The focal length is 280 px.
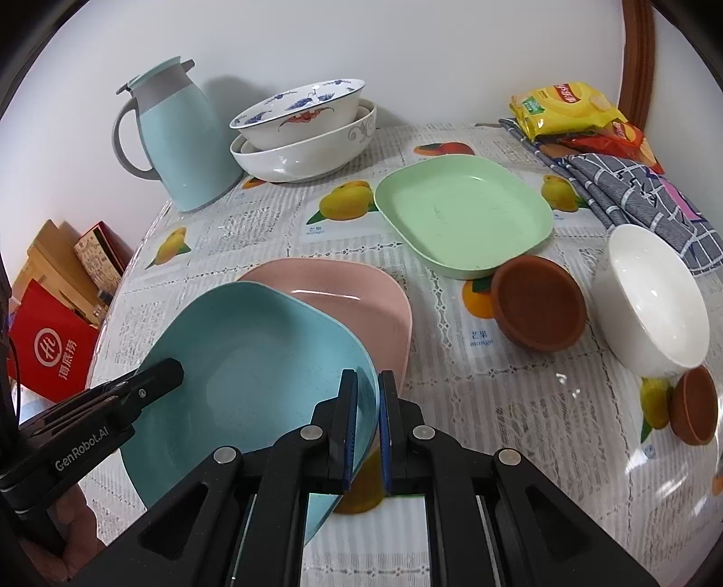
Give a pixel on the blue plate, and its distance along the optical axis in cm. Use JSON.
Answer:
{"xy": [253, 352], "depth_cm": 16.1}

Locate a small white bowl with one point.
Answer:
[651,298]

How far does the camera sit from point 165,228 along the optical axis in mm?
334

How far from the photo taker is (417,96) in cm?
35.7

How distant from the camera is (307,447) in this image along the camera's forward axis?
0.07 meters

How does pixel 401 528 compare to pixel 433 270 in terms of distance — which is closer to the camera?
pixel 401 528

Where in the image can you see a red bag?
[54, 357]

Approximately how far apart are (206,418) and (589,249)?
34.5 cm

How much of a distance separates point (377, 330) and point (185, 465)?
0.16 metres

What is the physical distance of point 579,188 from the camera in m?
0.24

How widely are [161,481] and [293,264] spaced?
0.18 metres

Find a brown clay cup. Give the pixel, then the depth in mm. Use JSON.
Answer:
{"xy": [538, 307], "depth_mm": 164}

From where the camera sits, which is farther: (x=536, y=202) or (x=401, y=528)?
(x=536, y=202)

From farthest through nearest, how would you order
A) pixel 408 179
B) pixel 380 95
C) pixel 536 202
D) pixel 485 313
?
1. pixel 380 95
2. pixel 408 179
3. pixel 536 202
4. pixel 485 313

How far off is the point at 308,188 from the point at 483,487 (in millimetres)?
328

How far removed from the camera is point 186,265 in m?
0.27

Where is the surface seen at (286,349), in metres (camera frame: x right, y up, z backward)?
(-0.047, -0.024, -0.155)

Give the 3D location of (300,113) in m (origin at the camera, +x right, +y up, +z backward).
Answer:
(-0.068, 0.197, -0.225)

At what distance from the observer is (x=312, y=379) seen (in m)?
0.14

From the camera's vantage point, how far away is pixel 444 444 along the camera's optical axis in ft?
0.23

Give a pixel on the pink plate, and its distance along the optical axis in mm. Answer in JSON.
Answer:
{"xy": [357, 303], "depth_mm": 202}

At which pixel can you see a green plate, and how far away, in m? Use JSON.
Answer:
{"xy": [466, 212], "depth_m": 0.243}

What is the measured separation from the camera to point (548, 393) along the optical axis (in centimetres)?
14.7
